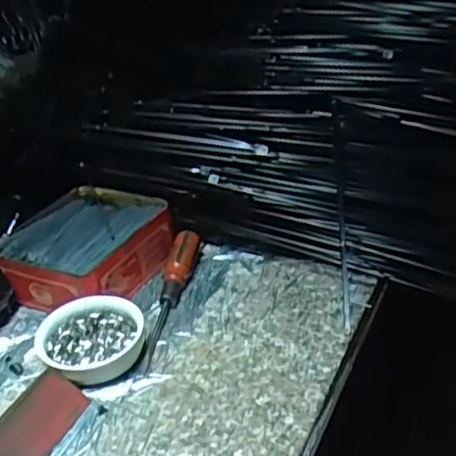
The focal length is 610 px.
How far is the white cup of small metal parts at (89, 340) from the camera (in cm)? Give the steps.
Edges: (34, 340), (145, 340)
True size ≈ 7.8 cm
Apparent size = 145 - 34 = 111 px
Distance = focal length × true size / apparent size = 610 × 7.8 / 111 = 42.9 cm
